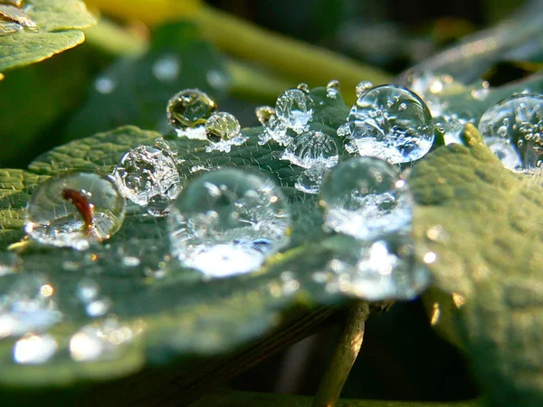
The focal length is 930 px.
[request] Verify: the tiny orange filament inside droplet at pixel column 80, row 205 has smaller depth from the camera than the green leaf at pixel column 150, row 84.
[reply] Yes.
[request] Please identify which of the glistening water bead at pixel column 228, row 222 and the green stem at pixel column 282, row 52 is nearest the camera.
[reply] The glistening water bead.
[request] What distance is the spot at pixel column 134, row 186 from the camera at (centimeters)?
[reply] 3.3 cm.
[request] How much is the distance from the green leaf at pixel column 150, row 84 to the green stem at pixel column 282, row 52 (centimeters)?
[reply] 1.1 cm.
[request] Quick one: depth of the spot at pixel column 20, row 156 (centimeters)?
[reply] 4.7 cm.
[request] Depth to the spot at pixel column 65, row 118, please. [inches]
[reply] 2.0 in.
